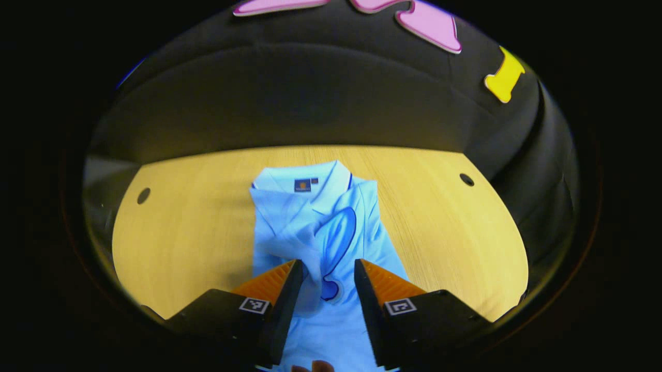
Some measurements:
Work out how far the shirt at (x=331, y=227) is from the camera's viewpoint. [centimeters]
19
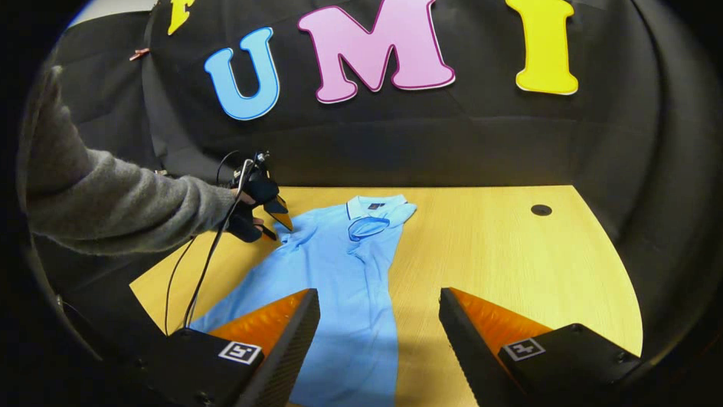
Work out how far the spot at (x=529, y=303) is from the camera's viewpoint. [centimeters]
27
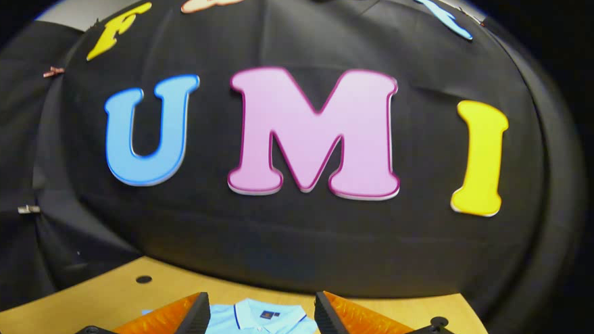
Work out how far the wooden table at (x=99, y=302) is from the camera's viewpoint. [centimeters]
26
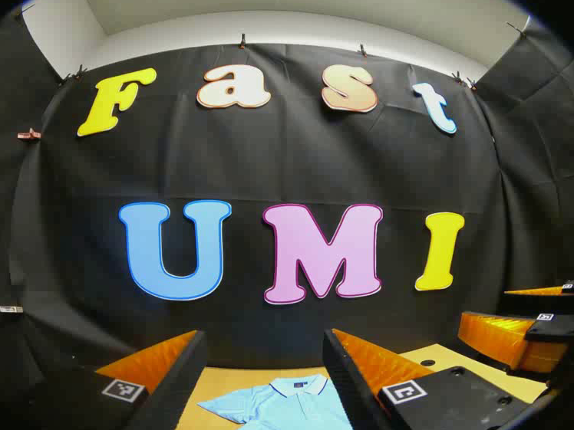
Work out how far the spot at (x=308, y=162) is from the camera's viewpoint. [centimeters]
65
